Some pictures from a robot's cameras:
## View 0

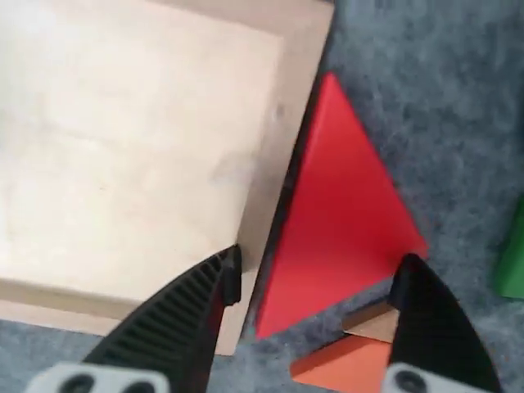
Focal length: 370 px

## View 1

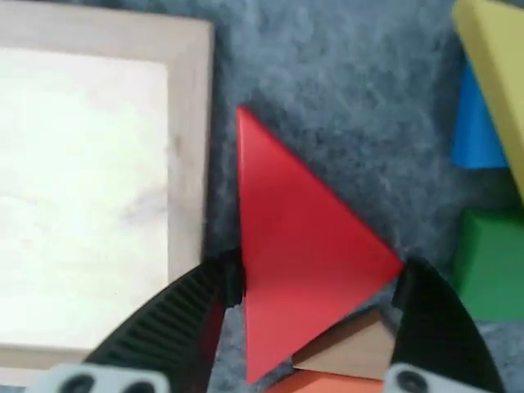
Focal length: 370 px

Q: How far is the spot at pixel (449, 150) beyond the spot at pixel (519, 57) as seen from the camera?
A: 2.6 centimeters
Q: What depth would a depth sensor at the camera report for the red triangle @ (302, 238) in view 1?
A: 10.7 centimeters
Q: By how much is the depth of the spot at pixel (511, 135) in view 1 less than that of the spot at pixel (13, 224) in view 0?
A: 4.5 centimeters
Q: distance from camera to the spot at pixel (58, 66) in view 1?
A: 9.2 centimeters
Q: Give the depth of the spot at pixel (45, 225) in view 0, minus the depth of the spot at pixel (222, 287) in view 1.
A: 2.1 centimeters
